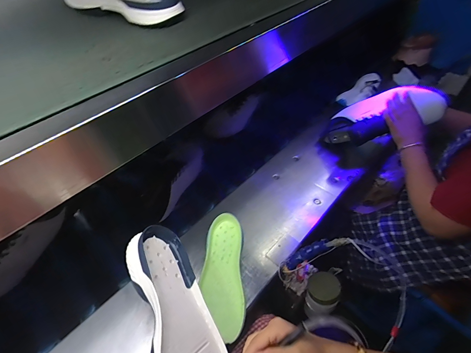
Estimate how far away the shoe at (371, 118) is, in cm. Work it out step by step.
Edge pixels: (322, 137), (447, 99)
Real size parallel to the image plane ≈ 38.7 cm
Apparent size = √((447 - 322)² + (137 - 99)²) = 131 px
Focal length ≈ 280 px
Depth = focal length · real size / apparent size = 280 · 38.7 / 131 = 82.7 cm
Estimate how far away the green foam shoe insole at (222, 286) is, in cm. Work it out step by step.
Edge pixels: (220, 213), (227, 344)
Real size parallel to the image plane ≈ 29.5 cm
Apparent size = √((227 - 220)² + (344 - 213)²) = 131 px
Depth = focal length · real size / apparent size = 280 · 29.5 / 131 = 63.1 cm
